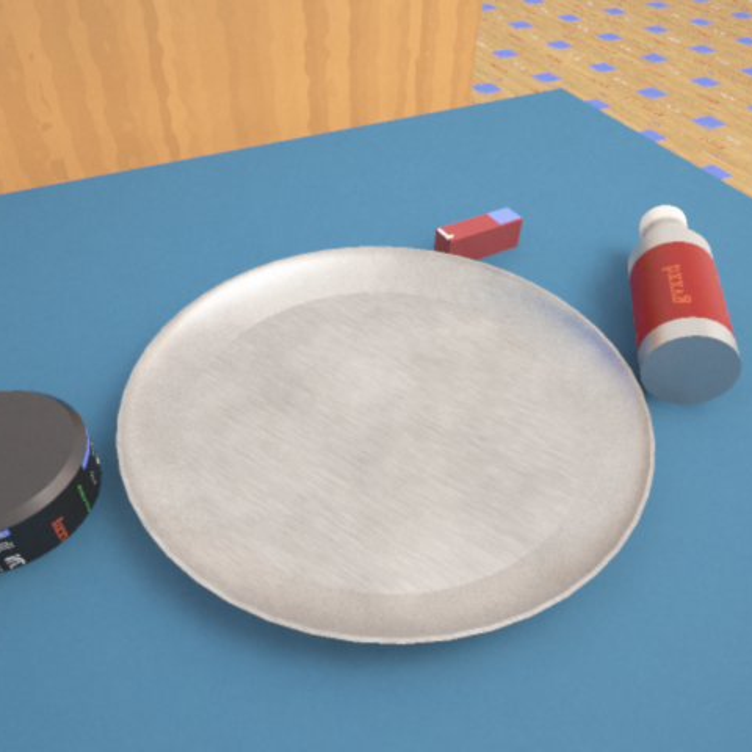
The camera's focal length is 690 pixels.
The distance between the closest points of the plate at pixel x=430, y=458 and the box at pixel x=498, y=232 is 1.1 cm.
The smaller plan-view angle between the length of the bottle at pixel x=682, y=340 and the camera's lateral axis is 79 deg.
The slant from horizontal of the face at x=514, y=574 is 23 deg.
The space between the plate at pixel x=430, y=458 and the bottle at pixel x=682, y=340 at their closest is 0.5 cm.
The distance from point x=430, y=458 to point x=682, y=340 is 14.5 cm.
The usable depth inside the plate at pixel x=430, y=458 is 1.6 cm.
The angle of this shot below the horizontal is 44 deg.
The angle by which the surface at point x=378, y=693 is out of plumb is 90 deg.
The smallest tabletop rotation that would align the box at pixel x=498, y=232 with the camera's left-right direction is 30 deg.
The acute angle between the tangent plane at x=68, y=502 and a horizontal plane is 90 deg.
